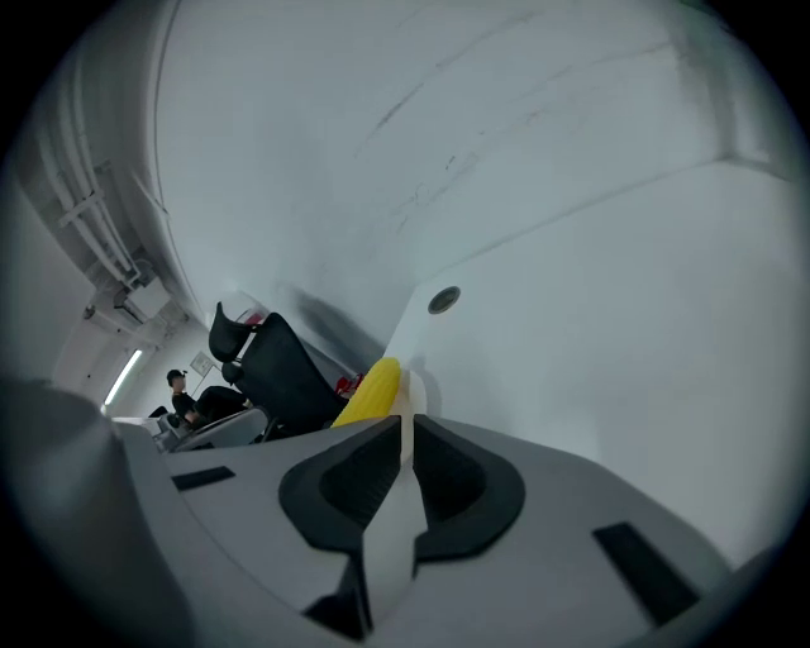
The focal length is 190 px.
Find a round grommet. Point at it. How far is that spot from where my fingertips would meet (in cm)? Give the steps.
Where the fingertips would meet: at (396, 412), depth ≈ 10.7 cm
Round grommet: at (444, 301), depth ≈ 34.7 cm
Ahead = object depth − fingertip depth = 34.7 − 10.7 = 24.0 cm
Right of the fingertips ≈ 7.4 cm
Down from the fingertips ≈ -9.1 cm
Distance = √(ahead² + right² + down²) = √(24.0² + 7.4² + (-9.1)²) = 26.7 cm
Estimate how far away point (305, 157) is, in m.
0.323
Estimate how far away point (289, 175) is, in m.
0.363
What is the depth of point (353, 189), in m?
0.361
